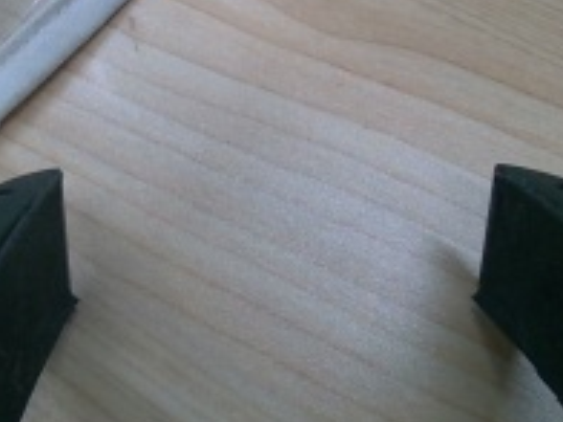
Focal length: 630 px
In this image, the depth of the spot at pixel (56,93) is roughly 5.1 in.
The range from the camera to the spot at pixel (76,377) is 4.3 in.
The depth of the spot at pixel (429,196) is 5.0 in.
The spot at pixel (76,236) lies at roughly 4.7 in from the camera.
